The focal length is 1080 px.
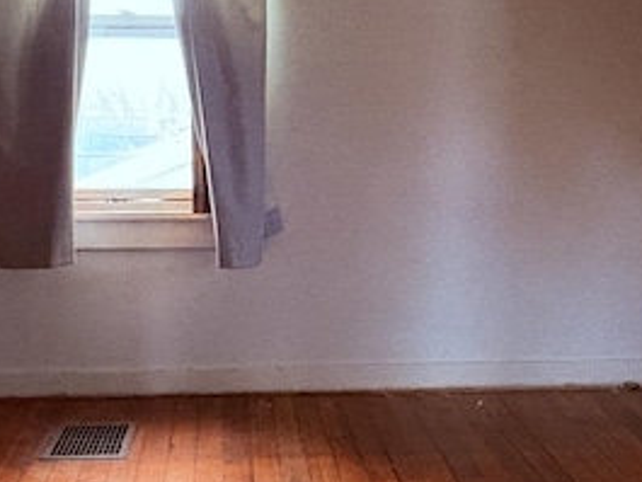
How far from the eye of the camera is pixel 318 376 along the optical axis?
403 cm

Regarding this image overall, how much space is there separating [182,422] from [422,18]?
1.65m

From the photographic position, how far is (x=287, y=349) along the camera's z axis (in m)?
4.02

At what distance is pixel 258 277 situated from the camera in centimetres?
397

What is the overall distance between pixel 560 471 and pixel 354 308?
106 cm

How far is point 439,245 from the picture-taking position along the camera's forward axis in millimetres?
4000

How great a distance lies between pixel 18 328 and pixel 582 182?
2125mm

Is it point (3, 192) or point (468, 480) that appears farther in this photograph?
point (3, 192)

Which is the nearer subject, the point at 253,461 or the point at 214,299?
the point at 253,461

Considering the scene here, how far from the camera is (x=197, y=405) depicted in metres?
3.88

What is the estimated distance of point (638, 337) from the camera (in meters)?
4.10

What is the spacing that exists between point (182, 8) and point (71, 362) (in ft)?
4.39

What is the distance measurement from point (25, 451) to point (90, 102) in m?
1.26

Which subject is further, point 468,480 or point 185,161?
point 185,161

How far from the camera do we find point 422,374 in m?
4.05

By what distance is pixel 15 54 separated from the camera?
12.1 feet

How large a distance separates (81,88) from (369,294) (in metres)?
1.27

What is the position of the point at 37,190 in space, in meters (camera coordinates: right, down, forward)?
(-0.97, -0.18, 3.74)

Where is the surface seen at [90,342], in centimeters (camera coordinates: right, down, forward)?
(-83, 37, 397)

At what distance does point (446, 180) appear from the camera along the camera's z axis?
13.0 feet

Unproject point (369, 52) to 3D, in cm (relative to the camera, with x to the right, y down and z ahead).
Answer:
(18, -68, 388)
